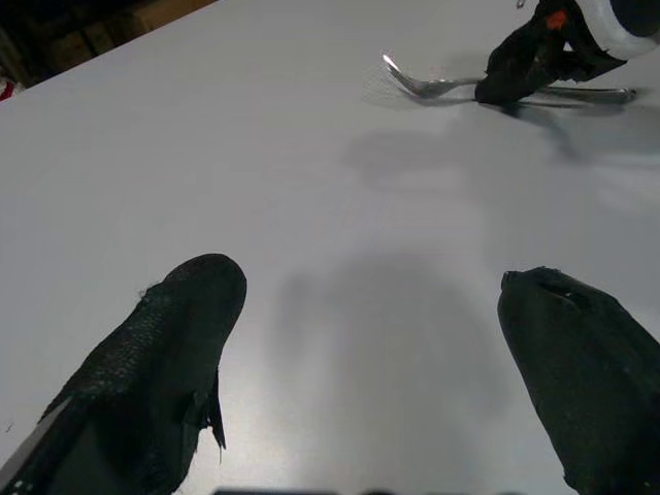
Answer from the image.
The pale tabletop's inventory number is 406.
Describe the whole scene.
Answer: Two dark gripper fingers reach in from the bottom corners over a pale, mostly empty surface. Near the top right, another dark-tipped gripper is at a fork, and soft shadows fall across the surface. The top left corner shows a dark background beyond the edge.
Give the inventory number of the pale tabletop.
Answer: 406
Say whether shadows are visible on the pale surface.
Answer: Yes, they are.
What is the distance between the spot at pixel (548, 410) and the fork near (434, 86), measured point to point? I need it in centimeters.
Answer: 32.4 cm
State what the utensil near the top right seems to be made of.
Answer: It seems to be made of shiny metal.
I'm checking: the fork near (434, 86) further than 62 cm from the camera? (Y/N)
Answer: N
